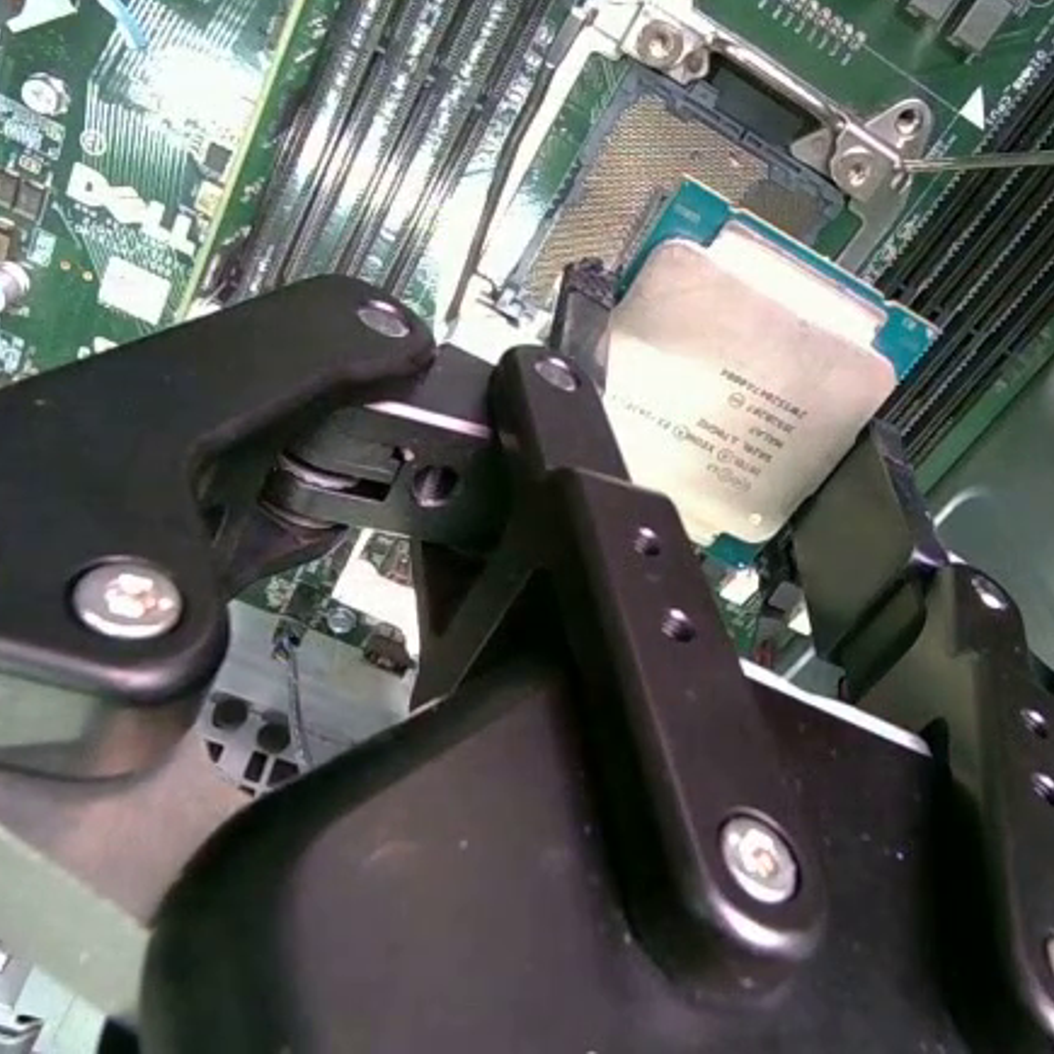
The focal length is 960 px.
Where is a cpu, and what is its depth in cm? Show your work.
Position in the image: (769, 391)
Endpoints: (615, 308), (845, 452)
Span in the image = sqrt((845 - 615)^2 + (452 - 308)^2) = 271 px
Actual span ≈ 4.2 cm
Distance = focal length * actual span / span in the image = 960 * 4.2 / 271 = 14.9 cm
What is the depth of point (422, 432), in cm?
10.5
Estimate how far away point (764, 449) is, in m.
0.151
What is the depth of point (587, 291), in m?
0.142
